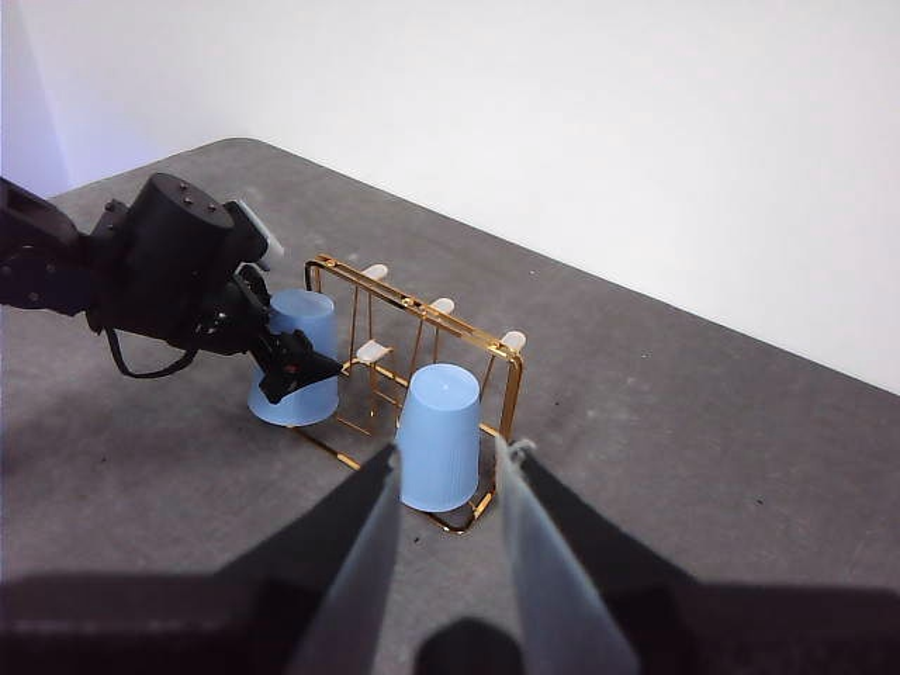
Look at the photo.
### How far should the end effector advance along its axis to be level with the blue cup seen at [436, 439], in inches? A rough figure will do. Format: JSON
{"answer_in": 12}

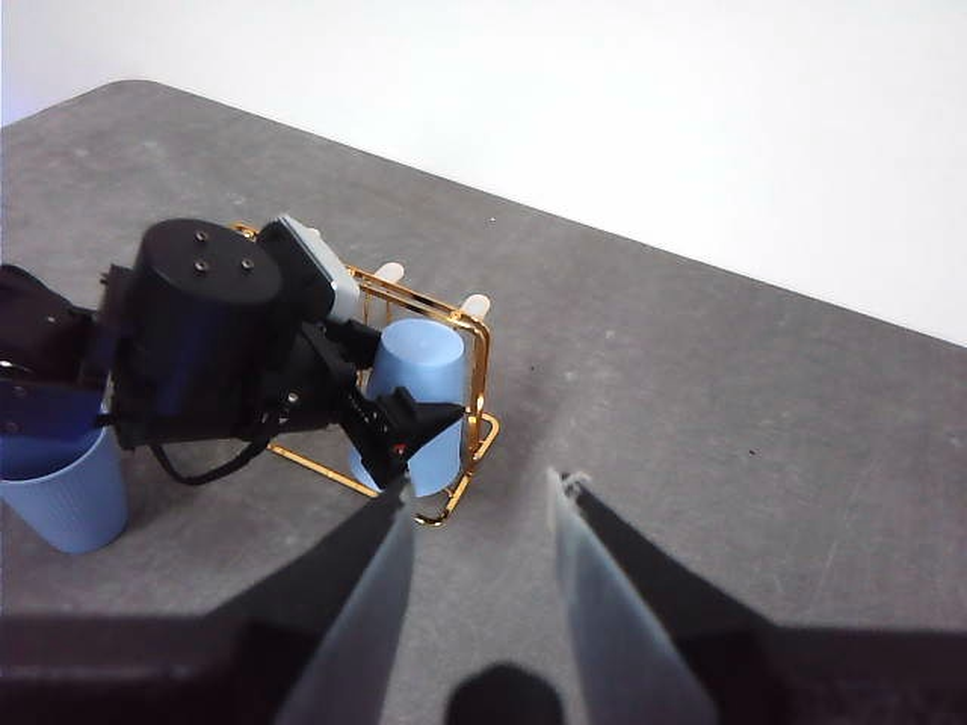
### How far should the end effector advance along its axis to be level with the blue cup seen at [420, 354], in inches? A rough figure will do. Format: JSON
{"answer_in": 10}

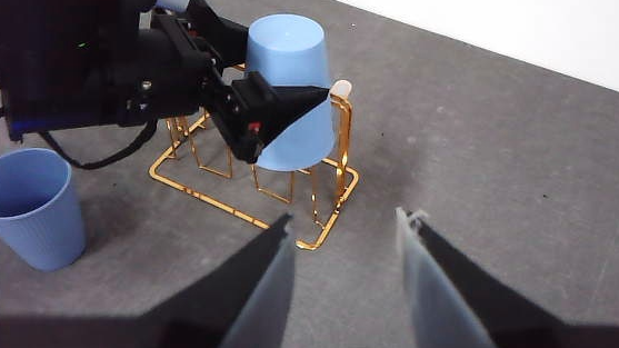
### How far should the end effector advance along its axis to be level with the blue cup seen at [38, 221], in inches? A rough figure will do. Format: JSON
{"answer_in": 10}

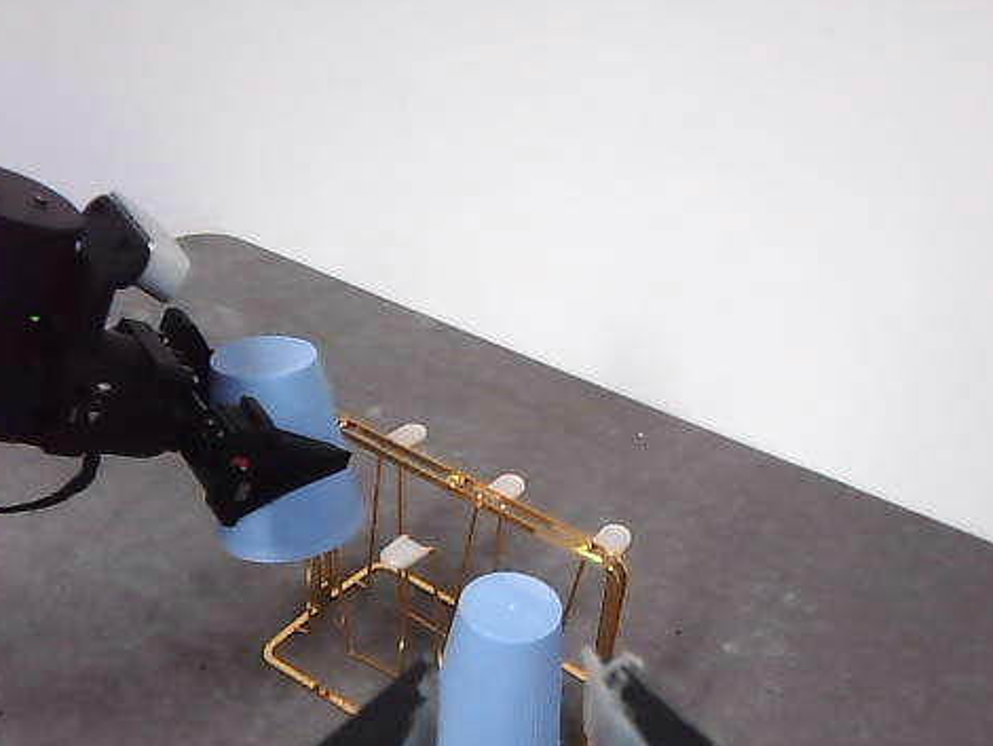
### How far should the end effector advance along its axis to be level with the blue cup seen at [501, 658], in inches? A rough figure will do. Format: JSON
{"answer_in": 12}

